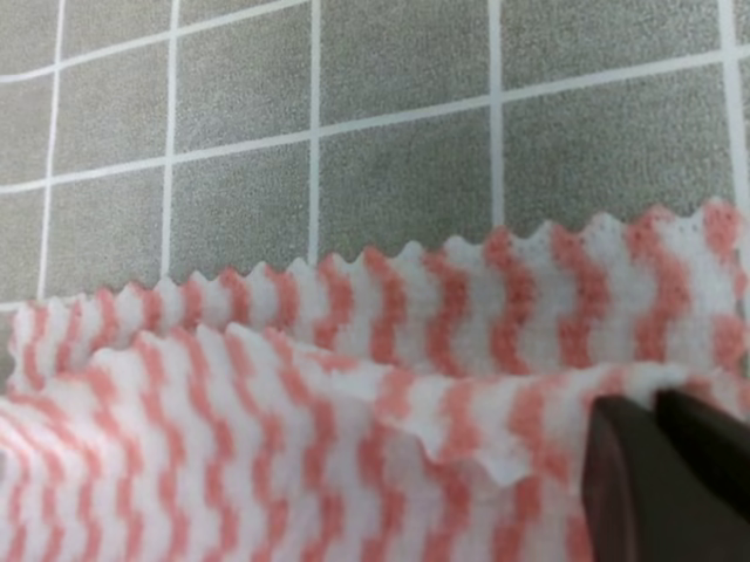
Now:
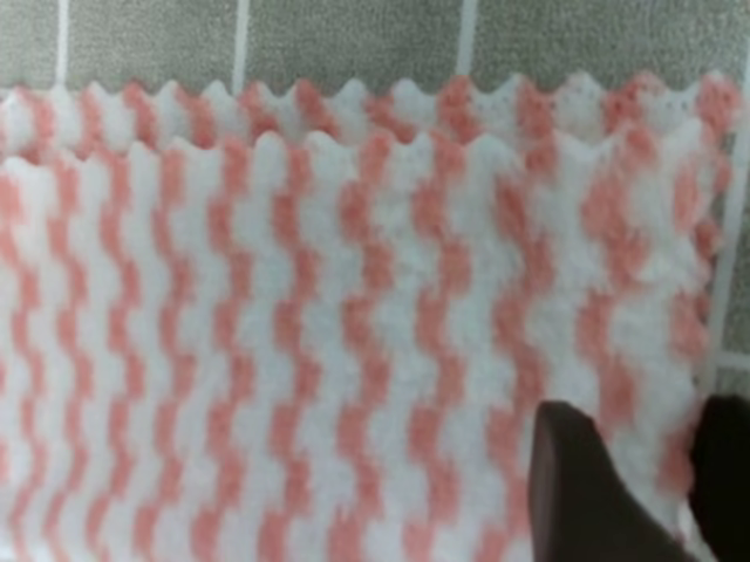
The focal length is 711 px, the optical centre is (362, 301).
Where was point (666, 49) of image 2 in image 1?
[665, 191]
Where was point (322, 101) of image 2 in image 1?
[387, 261]
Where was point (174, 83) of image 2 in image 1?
[259, 269]
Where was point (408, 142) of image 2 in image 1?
[464, 285]
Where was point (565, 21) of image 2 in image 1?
[577, 181]
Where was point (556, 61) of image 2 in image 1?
[574, 212]
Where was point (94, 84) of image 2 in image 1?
[191, 279]
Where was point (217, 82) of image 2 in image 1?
[297, 259]
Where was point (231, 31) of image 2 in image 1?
[306, 223]
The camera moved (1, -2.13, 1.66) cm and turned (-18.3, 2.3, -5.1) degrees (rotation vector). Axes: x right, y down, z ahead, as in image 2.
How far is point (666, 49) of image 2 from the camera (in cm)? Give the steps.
Match in image 1: (665, 191)
Lens distortion: small
Corrected for the turn = (665, 191) rotated by (18.3, -2.3, 5.1) degrees = (680, -28)
Shift in y = -28 - 49 = -77 px
Pixels from centre = -28 - 301 = -329 px
Depth = (focal length * move down - pixels from centre * move ahead) / shift = (711 * (-2.13) - (-329) * 1.66) / (-77) = (-1514.43 - (-546.14)) / (-77) = -968.29 / (-77) = 12.6 cm
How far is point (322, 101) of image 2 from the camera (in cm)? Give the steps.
Match in image 1: (387, 261)
Lens distortion: small
Corrected for the turn = (387, 261) rotated by (18.3, -2.3, 5.1) degrees = (373, 22)
Shift in y = 22 - 101 = -79 px
Pixels from centre = 22 - 301 = -279 px
Depth = (focal length * move down - pixels from centre * move ahead) / shift = (711 * (-2.13) - (-279) * 1.66) / (-79) = (-1514.43 - (-463.14)) / (-79) = -1051.29 / (-79) = 13.3 cm
